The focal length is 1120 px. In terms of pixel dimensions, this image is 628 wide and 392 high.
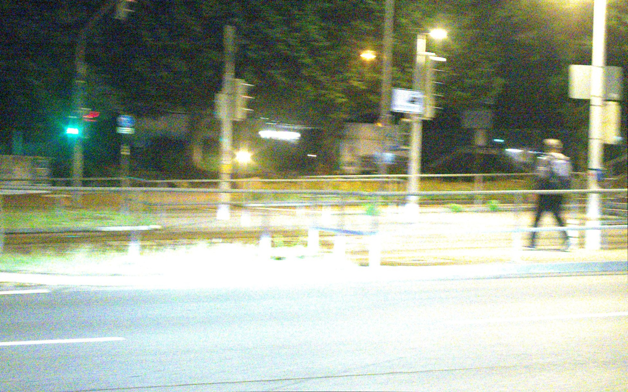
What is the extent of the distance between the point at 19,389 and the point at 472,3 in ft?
127

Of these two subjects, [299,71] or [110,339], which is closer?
[110,339]

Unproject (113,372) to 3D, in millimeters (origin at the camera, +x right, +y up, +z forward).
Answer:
(-1361, -1234, 7698)

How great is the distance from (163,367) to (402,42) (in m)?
34.7

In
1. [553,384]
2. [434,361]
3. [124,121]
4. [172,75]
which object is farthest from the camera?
[124,121]

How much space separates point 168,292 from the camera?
11.7 meters

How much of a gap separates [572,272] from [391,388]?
7.03m

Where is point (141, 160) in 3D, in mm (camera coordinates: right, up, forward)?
(-7858, 1425, 51758)

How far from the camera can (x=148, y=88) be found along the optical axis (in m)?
44.5

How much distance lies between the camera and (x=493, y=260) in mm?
14410

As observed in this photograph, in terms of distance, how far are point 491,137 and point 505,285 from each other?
46.8 meters

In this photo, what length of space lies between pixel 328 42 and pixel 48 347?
113ft

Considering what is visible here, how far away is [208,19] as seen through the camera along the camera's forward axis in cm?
4299

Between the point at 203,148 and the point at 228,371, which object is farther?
the point at 203,148

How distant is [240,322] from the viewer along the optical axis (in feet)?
32.6

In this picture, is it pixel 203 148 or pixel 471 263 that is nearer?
pixel 471 263

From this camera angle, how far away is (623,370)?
8220mm

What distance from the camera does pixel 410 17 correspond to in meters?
41.9

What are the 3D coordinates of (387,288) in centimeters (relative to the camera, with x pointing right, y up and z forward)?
(82, -105, 1229)

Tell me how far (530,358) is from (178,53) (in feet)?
118

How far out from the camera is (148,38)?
4386 centimetres

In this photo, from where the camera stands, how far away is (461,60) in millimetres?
44539

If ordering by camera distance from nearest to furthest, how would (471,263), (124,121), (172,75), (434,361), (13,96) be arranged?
(434,361)
(471,263)
(13,96)
(172,75)
(124,121)
